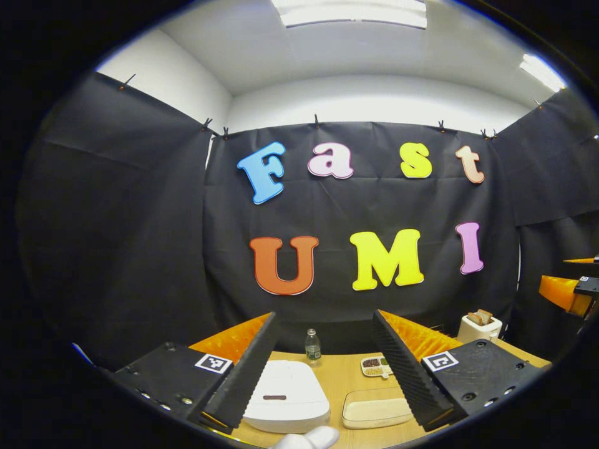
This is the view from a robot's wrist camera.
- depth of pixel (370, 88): 47.6 inches
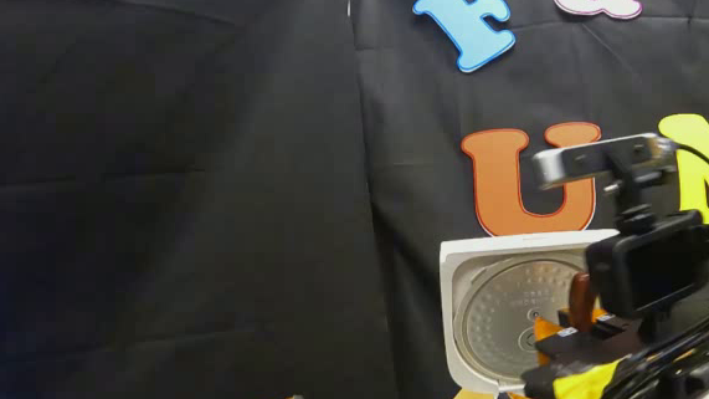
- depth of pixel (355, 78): 37.8 inches
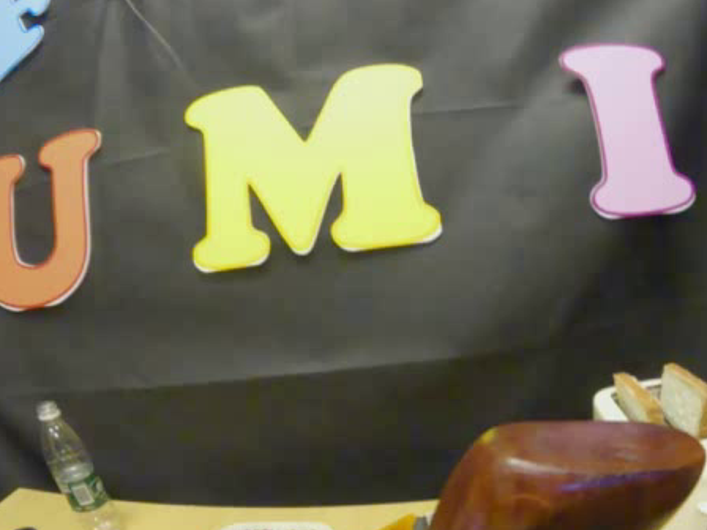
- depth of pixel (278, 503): 27.3 inches
